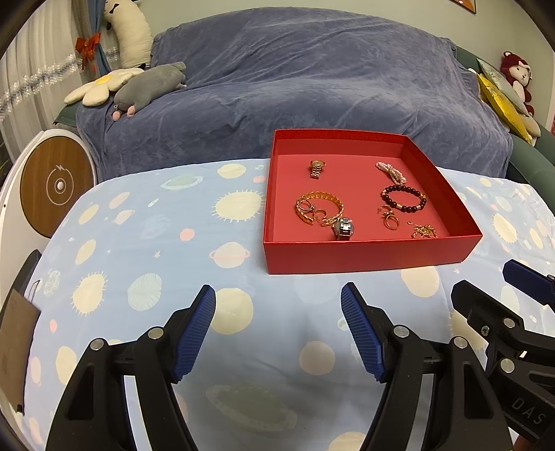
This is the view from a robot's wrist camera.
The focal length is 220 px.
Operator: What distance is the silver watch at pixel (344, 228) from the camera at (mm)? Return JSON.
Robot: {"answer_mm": 209}
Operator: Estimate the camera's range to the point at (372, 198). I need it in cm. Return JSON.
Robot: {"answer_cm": 28.6}
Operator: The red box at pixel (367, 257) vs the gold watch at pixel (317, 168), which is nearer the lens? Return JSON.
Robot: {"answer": "red box"}
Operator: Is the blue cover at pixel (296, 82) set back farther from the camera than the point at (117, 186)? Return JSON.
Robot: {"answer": true}
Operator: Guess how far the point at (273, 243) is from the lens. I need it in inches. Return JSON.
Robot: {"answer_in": 7.0}
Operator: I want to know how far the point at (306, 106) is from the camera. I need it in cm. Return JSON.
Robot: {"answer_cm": 69.9}
